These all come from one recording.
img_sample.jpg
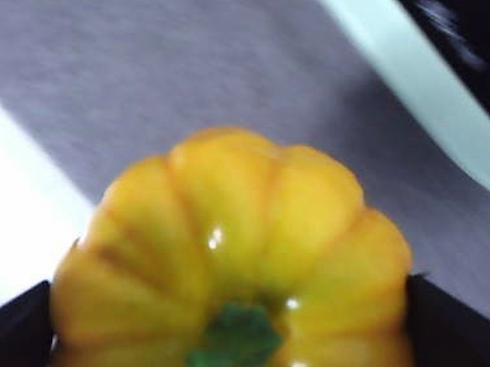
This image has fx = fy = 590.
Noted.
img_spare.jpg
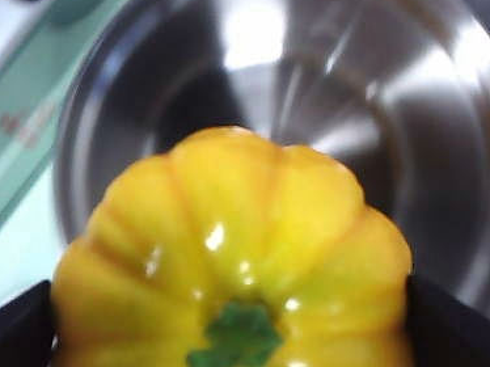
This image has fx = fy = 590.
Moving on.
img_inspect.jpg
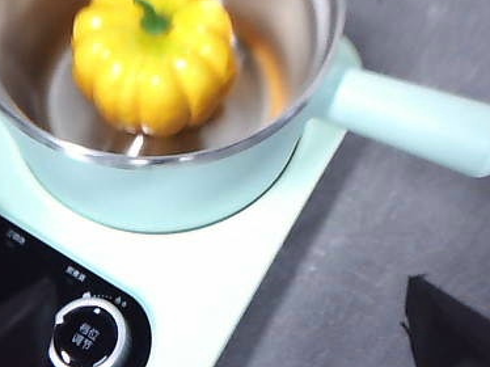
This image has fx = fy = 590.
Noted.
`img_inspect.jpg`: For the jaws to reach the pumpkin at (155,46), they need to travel 3.4 cm left, 2.1 cm up and 16.6 cm forward.
